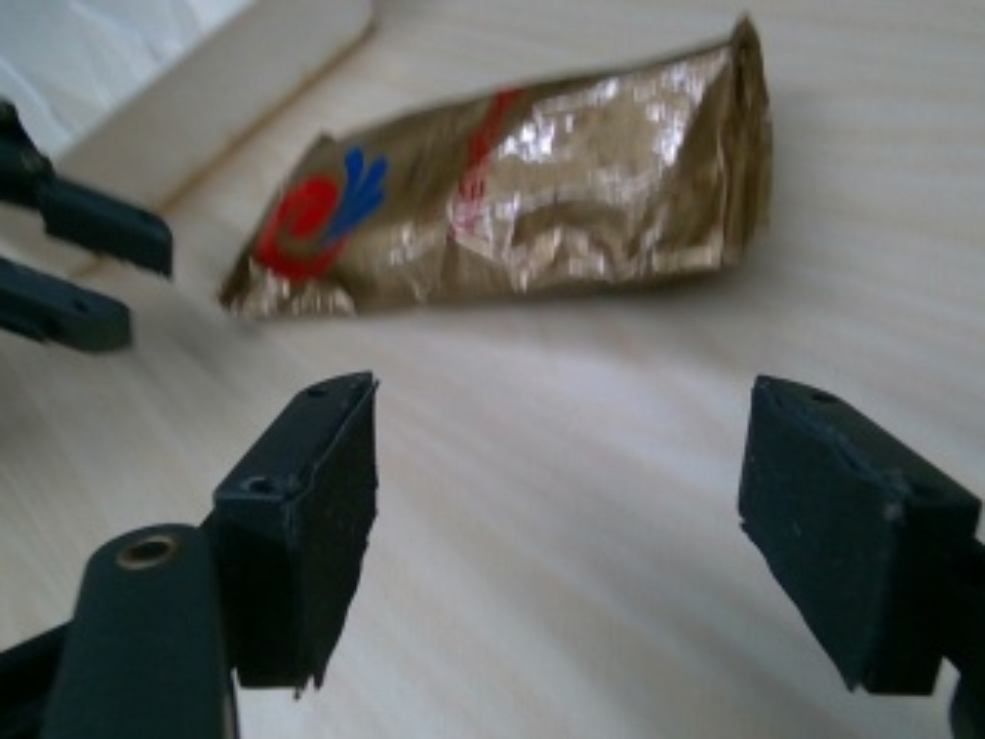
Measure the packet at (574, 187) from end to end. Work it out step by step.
True size: about 19.5 cm
Edges: (223, 287), (768, 133)
Size in the image = sqrt((768 - 223)^2 + (287 - 133)^2) = 566 px
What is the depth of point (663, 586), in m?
0.153
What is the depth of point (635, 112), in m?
0.196
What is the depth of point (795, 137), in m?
0.214
